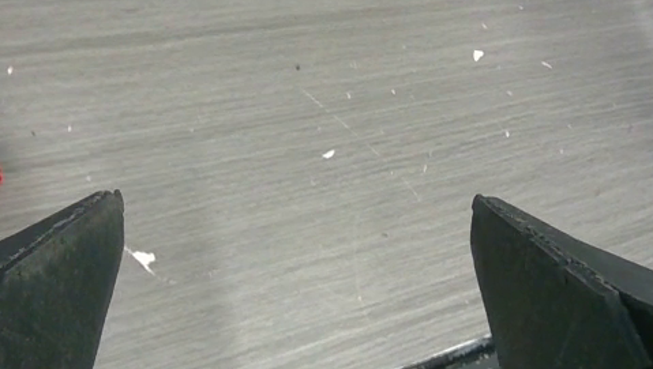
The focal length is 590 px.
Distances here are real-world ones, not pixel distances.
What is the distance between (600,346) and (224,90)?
298mm

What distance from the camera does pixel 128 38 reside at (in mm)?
341

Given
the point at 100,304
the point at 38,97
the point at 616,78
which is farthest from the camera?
the point at 616,78

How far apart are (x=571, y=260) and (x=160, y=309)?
0.850 ft

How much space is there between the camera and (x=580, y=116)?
46.5cm

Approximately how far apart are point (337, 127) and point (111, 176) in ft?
0.470

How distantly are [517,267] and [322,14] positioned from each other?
307 mm

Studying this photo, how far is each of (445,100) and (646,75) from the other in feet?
0.691

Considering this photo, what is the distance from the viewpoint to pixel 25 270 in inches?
3.85

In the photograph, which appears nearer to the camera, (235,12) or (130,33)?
(130,33)

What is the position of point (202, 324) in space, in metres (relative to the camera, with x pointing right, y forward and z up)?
(-0.068, 0.325, -0.076)

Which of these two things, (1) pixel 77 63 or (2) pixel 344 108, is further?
(2) pixel 344 108

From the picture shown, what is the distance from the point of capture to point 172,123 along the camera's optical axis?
0.341 meters

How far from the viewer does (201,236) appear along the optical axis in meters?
0.335

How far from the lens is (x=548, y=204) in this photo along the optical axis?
0.434 metres

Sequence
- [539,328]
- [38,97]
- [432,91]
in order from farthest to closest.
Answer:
[432,91] → [38,97] → [539,328]

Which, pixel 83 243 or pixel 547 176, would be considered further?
pixel 547 176

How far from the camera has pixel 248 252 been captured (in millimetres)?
343

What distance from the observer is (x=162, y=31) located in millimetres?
350

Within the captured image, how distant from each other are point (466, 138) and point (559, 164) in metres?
0.082

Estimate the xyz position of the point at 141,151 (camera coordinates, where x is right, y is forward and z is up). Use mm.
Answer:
(-106, 331, 19)

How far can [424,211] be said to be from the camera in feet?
1.291

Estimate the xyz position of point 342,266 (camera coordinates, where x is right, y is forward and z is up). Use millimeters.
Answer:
(10, 364, -49)
